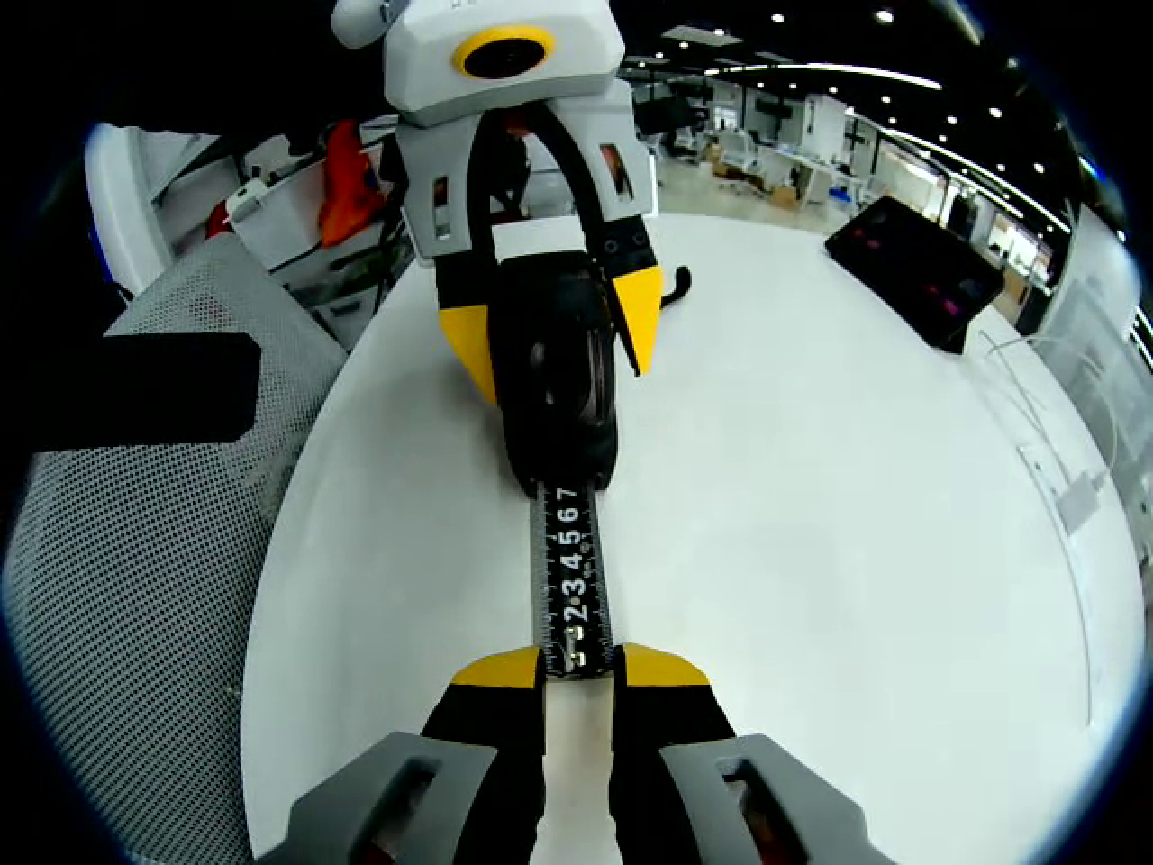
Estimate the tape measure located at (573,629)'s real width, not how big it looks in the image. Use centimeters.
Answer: Approximately 2.4 cm
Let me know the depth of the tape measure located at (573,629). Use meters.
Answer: Approximately 0.121 m
